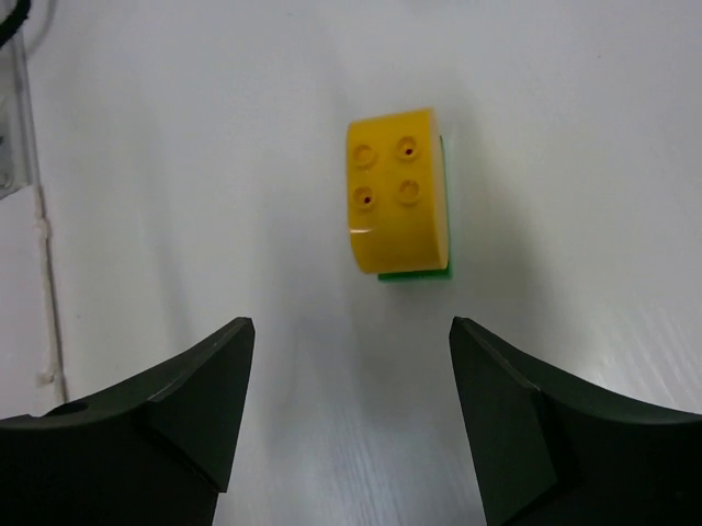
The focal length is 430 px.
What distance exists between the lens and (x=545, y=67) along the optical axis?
0.612ft

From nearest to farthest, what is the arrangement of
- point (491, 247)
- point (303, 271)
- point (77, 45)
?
1. point (491, 247)
2. point (303, 271)
3. point (77, 45)

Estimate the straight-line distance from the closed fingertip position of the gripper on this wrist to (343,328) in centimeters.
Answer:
4.8

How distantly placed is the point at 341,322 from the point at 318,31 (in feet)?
0.507

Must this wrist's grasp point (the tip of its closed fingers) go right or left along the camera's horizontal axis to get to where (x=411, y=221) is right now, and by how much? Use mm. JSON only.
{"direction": "right", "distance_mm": 21}

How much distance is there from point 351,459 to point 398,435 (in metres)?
0.024

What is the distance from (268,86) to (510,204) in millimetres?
143

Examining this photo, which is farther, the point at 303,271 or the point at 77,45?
the point at 77,45

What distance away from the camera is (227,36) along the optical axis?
9.73 inches

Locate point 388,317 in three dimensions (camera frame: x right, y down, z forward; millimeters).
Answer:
(13, 22, 191)

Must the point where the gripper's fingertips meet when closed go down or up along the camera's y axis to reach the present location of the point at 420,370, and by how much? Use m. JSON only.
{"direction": "down", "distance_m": 0.022}

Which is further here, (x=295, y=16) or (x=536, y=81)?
(x=295, y=16)

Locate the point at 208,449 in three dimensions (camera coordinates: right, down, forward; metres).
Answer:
(-0.037, 0.045, 0.107)

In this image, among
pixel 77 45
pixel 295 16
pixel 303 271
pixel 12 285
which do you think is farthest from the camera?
pixel 77 45

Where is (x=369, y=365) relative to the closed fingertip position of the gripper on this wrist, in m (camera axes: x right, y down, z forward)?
(0.007, 0.021, 0.041)

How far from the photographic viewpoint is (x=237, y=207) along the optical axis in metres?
0.225

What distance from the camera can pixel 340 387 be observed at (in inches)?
7.58

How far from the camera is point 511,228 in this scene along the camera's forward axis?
0.180m

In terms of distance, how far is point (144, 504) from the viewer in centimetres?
7.5

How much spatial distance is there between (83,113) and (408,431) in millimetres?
276

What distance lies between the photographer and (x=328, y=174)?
0.695ft

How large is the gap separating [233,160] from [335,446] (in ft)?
0.504

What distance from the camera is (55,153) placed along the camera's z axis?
27.7 centimetres

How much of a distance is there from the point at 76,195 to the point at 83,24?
0.404ft

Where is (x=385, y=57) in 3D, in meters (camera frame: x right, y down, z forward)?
(0.013, -0.104, 0.212)

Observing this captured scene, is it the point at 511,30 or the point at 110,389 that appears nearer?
the point at 110,389

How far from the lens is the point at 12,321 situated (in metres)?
0.258
